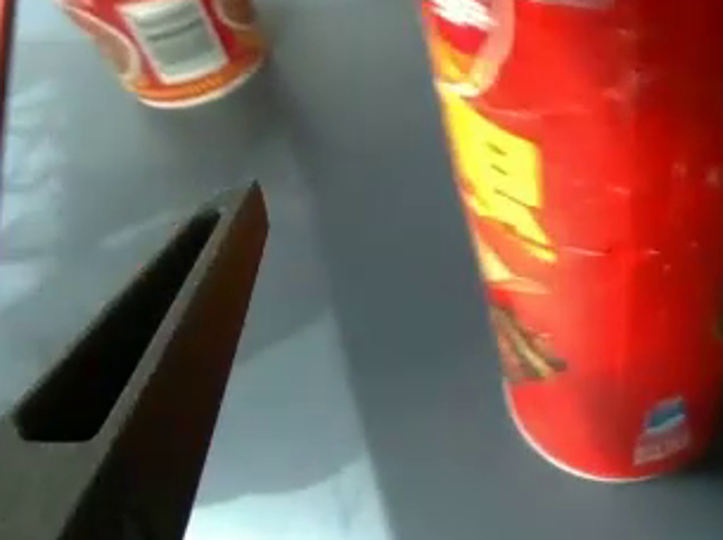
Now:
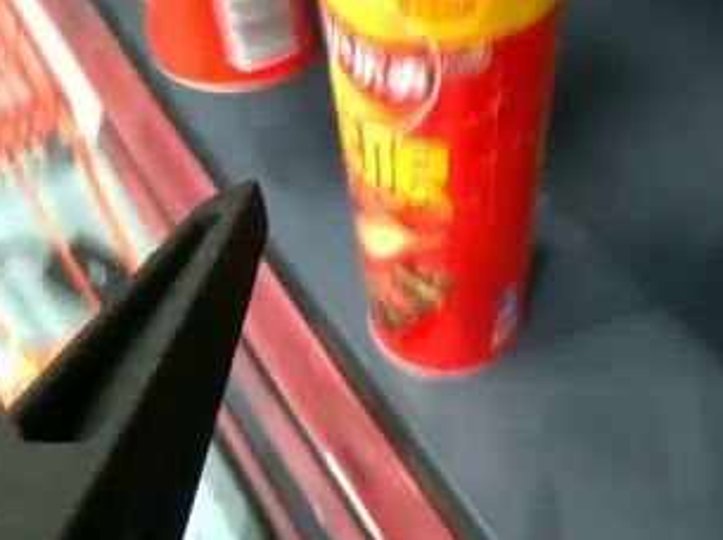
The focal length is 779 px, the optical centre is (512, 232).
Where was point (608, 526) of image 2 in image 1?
out of view
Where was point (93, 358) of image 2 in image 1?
on the gripper
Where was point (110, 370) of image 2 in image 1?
on the gripper
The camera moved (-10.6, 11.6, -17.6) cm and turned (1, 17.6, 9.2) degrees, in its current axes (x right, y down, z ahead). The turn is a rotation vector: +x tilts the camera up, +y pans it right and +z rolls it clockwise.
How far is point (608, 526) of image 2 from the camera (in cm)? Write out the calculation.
Match in image 1: out of view, so can't triangulate
Depth ≈ 28.9 cm
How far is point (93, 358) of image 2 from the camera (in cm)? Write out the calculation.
Match in image 1: it moves with the camera, so can't triangulate
Depth ≈ 8.5 cm
